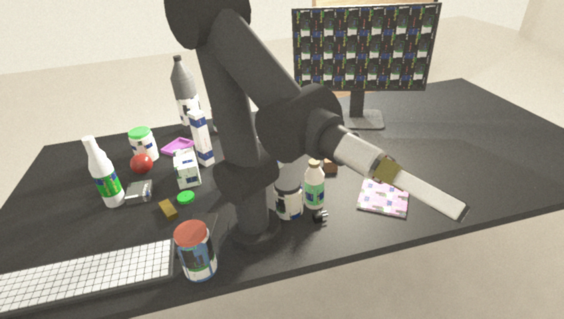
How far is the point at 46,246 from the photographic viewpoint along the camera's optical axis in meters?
0.896

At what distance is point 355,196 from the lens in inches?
38.89

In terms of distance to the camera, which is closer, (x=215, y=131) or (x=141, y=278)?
(x=141, y=278)

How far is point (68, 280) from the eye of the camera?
2.555ft

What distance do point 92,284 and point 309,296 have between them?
993 mm

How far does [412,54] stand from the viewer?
3.925 ft

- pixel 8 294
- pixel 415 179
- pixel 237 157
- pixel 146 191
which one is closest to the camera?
pixel 415 179

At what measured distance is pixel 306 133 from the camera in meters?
0.526

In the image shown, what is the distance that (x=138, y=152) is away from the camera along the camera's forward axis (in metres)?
1.170

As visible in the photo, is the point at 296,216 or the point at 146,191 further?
the point at 146,191

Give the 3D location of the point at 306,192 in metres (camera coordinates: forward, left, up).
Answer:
(0.934, -0.069, -0.093)

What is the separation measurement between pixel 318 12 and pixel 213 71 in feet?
2.279

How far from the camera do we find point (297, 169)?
1.120 m

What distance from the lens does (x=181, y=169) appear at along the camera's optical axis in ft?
3.380

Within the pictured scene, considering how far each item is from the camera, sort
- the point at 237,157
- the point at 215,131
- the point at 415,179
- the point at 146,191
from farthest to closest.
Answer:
1. the point at 215,131
2. the point at 146,191
3. the point at 237,157
4. the point at 415,179

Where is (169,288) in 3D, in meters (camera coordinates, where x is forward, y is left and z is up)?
(0.763, 0.260, -0.300)

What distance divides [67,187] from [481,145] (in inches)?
56.72

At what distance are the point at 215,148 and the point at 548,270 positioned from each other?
1627 millimetres

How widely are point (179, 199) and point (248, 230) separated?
296 millimetres

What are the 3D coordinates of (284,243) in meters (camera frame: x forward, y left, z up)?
(0.854, -0.006, -0.218)

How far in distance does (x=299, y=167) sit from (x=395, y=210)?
13.74 inches

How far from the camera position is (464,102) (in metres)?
1.453
